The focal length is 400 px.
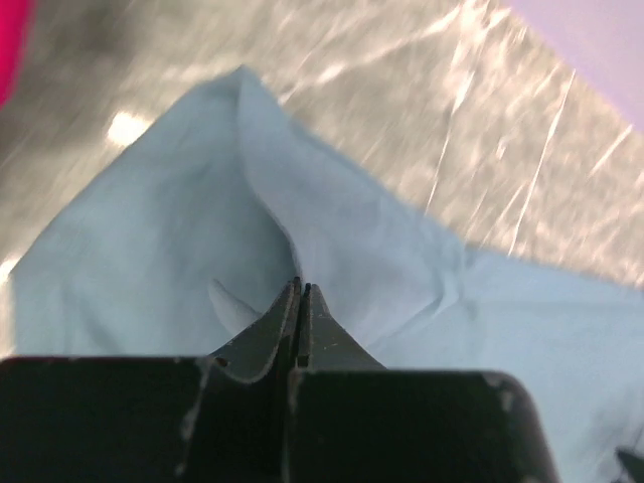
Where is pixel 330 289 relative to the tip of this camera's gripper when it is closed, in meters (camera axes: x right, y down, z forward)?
(0.013, 0.015, 0.140)

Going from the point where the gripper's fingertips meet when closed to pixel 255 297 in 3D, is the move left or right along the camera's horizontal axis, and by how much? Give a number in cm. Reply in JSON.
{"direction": "left", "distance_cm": 4.0}

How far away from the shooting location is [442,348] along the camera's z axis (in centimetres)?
34.1

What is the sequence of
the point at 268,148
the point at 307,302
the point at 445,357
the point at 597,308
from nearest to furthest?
the point at 307,302, the point at 268,148, the point at 445,357, the point at 597,308

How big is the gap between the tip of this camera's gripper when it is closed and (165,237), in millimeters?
135

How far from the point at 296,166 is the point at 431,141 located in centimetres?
10.7

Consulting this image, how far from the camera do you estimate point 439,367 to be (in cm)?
34.4

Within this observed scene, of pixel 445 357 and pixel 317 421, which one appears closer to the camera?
pixel 317 421

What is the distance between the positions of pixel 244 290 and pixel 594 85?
0.34 metres

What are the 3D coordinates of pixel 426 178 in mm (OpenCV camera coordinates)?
(81, -50, 301)

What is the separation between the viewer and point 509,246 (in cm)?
34.3

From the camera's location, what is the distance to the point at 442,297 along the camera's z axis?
32.9 centimetres

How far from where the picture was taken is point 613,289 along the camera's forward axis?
1.323 ft

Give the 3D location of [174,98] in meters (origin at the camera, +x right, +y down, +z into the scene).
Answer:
(-0.087, -0.087, 0.232)

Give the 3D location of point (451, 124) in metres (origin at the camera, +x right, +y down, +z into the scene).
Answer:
(0.100, -0.091, 0.299)

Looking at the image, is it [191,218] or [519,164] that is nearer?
[191,218]

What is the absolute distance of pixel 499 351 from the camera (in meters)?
0.36

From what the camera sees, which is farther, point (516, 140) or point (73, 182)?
point (516, 140)

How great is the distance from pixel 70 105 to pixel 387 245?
0.728 feet

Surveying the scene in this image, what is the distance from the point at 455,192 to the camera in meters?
0.31

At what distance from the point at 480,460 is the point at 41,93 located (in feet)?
0.86

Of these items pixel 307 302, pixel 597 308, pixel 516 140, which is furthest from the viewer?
pixel 597 308

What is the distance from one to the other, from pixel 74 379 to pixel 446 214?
30.8cm

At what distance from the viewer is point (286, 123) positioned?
257mm

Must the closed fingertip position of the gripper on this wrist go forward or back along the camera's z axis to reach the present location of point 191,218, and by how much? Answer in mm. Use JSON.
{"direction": "forward", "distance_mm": 100}

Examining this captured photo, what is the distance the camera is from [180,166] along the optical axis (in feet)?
0.79

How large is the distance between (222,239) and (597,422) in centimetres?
46.6
